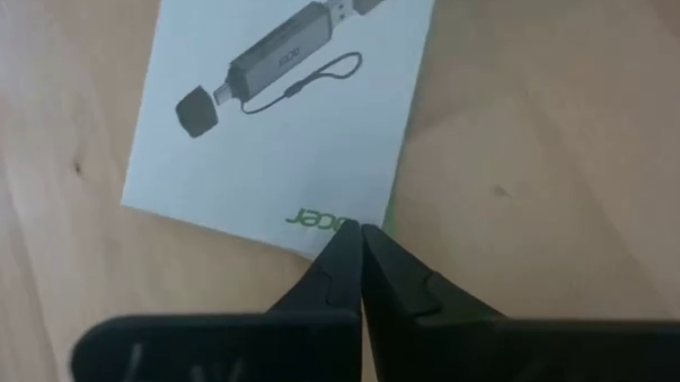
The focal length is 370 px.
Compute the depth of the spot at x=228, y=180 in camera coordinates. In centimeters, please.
10.2 cm
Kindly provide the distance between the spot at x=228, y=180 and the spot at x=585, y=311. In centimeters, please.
10.3 cm
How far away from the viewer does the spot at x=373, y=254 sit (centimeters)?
7.7 cm
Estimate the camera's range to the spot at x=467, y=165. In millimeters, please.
106 mm
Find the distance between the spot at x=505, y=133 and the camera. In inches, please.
4.2 in
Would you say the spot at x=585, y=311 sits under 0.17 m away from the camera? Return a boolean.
True
